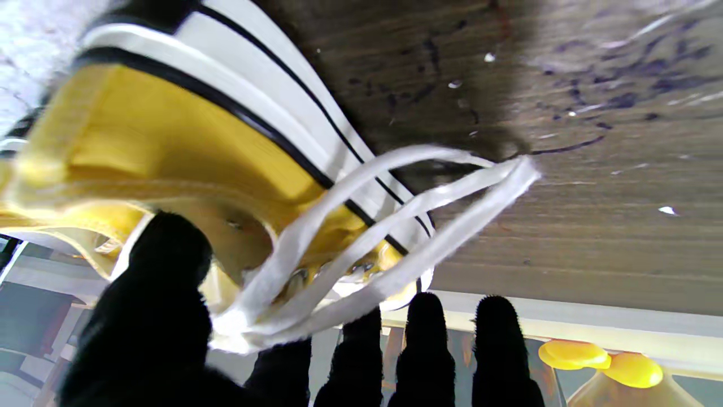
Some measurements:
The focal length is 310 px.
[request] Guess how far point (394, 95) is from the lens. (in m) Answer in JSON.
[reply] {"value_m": 0.107}
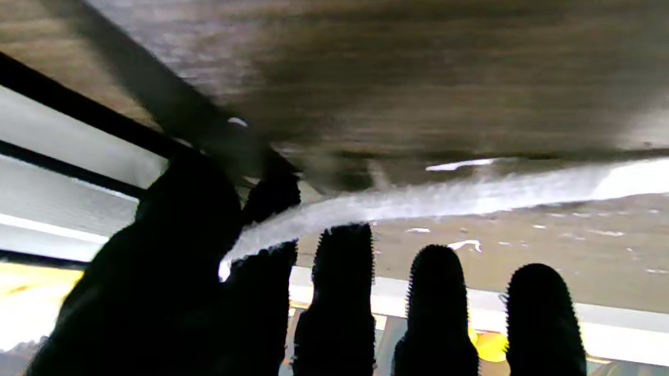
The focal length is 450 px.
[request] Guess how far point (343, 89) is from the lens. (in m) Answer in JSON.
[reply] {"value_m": 0.078}
